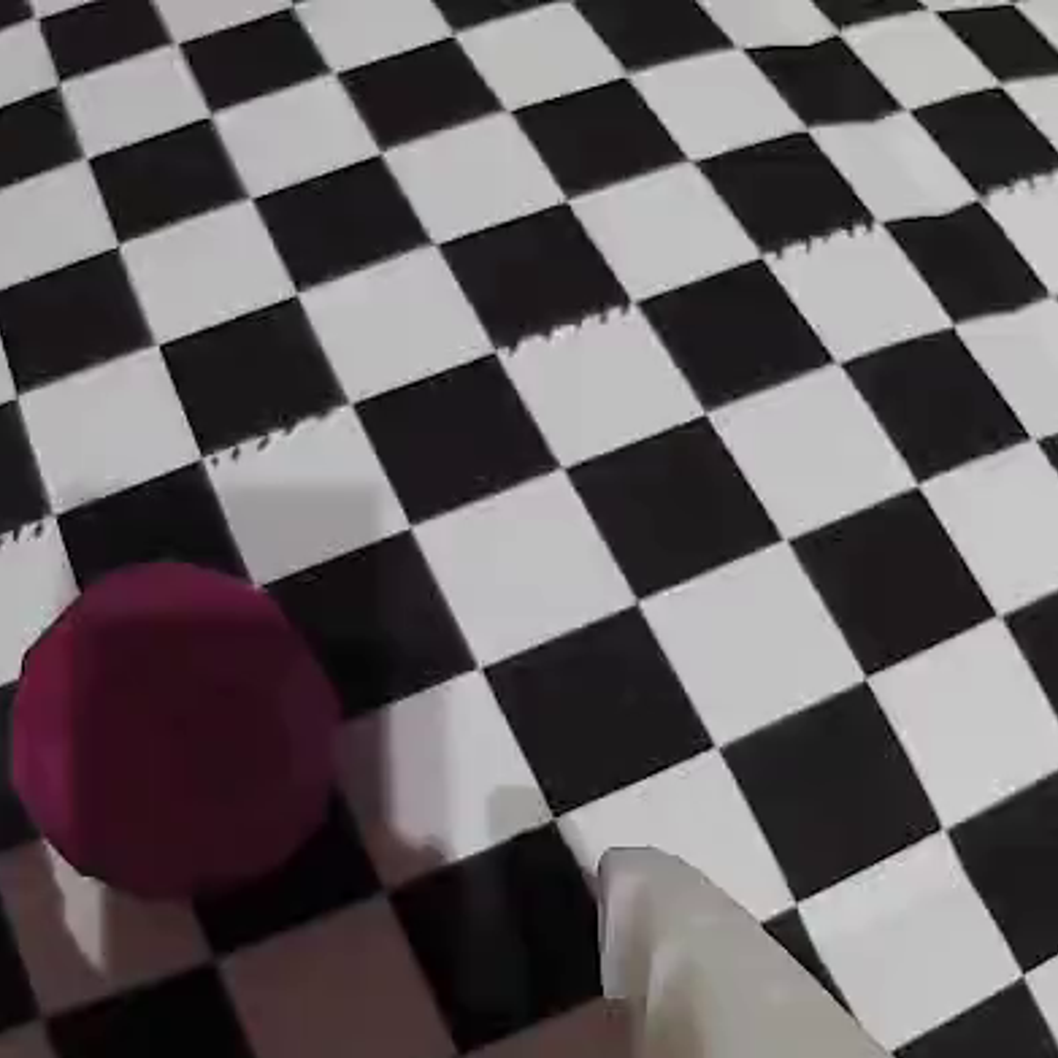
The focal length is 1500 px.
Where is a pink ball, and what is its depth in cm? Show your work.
Location: (177, 718)
Edge pixels: (165, 897), (184, 568)
Span in pixels = √((184 - 165)² + (897 - 568)²) = 330 px
Physical span ≈ 3.2 cm
Distance = focal length × physical span / span in pixels = 1500 × 3.2 / 330 = 14.5 cm
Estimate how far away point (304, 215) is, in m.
0.200
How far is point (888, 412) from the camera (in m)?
0.185
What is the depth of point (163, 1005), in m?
0.153
